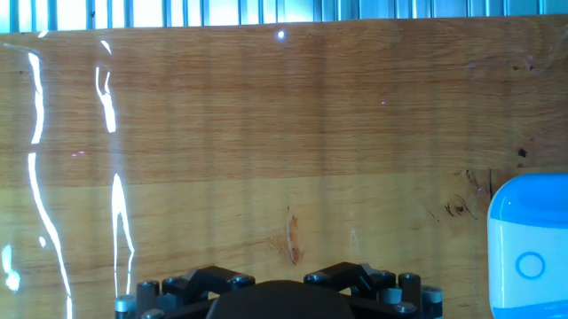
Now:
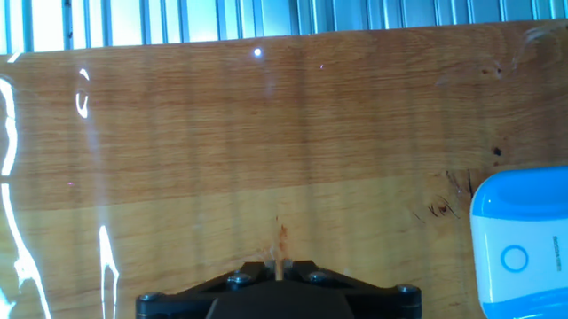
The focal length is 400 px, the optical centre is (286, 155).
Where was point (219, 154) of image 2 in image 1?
[234, 141]
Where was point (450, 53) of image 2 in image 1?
[480, 46]
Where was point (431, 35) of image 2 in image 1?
[461, 26]
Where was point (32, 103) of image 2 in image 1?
[55, 81]
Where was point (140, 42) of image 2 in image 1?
[161, 24]
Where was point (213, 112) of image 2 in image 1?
[230, 99]
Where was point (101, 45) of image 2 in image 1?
[122, 26]
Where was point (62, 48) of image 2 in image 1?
[84, 27]
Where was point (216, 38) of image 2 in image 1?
[236, 22]
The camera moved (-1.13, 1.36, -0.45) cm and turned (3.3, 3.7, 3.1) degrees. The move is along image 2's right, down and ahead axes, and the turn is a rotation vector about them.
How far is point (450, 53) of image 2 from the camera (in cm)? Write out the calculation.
Match in image 1: (480, 46)
Lens distortion: small
Corrected for the turn = (480, 46) rotated by (-3.3, -3.7, -3.1) degrees = (441, 64)
Disparity in y = 64 - 53 = 11 px
Pixels from centre = 64 - 155 = -91 px
Depth = (focal length * move down - pixels from centre * move ahead) / disparity = (400 * 1.36 - (-91) * (-0.45)) / 11 = (544 - 40.95) / 11 = 503.05 / 11 = 45.7 cm
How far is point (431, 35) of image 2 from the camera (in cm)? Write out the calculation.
Match in image 1: (461, 26)
Lens distortion: small
Corrected for the turn = (461, 26) rotated by (-3.3, -3.7, -3.1) degrees = (422, 46)
Disparity in y = 46 - 35 = 11 px
Pixels from centre = 46 - 155 = -109 px
Depth = (focal length * move down - pixels from centre * move ahead) / disparity = (400 * 1.36 - (-109) * (-0.45)) / 11 = (544 - 49.05) / 11 = 494.95 / 11 = 45.0 cm
